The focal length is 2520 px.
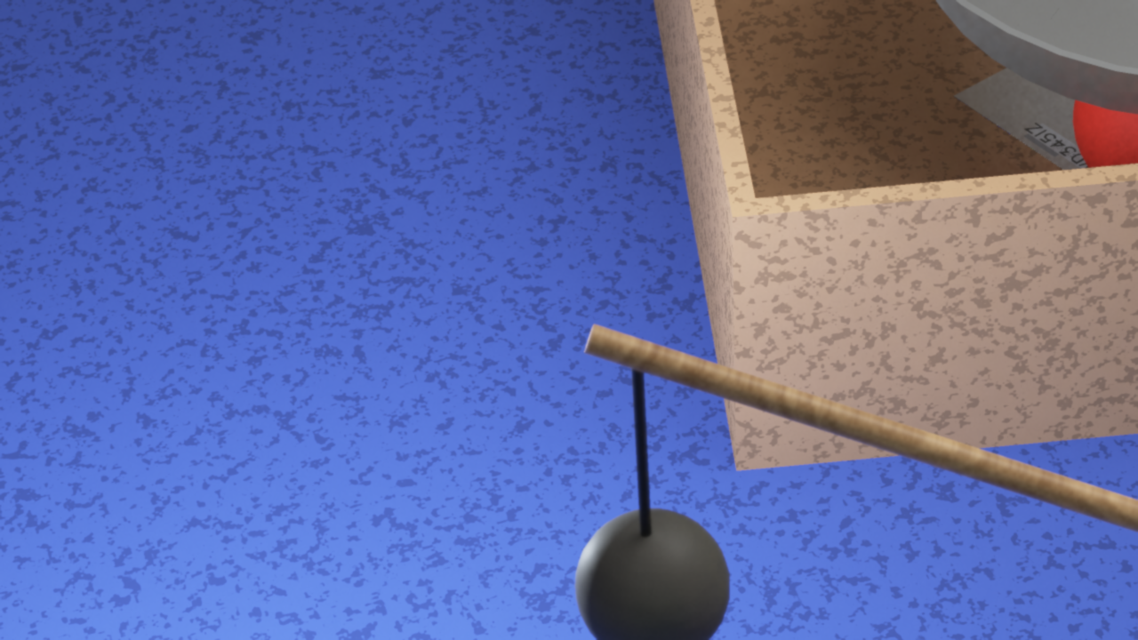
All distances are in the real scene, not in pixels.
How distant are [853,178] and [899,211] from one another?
0.194 metres

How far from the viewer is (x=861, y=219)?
0.840 m

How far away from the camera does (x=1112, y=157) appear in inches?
38.42

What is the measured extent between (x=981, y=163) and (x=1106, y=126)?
2.89 inches

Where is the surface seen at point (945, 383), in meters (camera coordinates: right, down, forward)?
(0.134, 0.023, 0.894)

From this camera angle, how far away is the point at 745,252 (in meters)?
0.846

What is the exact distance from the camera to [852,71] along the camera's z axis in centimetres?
108.6

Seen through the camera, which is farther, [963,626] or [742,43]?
[742,43]

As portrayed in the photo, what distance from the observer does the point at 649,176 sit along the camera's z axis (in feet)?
3.428

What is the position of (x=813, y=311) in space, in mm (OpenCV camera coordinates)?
(84, -3, 866)

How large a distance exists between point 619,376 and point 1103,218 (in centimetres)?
20.2

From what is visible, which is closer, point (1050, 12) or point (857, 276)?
point (857, 276)

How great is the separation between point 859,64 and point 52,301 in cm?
35.7

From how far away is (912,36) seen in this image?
1.102 metres

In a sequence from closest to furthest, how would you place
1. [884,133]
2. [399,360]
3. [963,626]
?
1. [963,626]
2. [399,360]
3. [884,133]

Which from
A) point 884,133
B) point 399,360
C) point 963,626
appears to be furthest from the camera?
point 884,133

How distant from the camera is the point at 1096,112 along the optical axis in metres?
0.976

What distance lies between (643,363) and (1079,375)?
0.509 meters

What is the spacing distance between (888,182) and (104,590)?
1.179 feet

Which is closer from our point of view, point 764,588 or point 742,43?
point 764,588

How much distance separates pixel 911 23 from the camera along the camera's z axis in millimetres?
1110

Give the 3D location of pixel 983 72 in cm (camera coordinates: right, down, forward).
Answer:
(17.8, -10.6, 108.0)

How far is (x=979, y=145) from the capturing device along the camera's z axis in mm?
1043
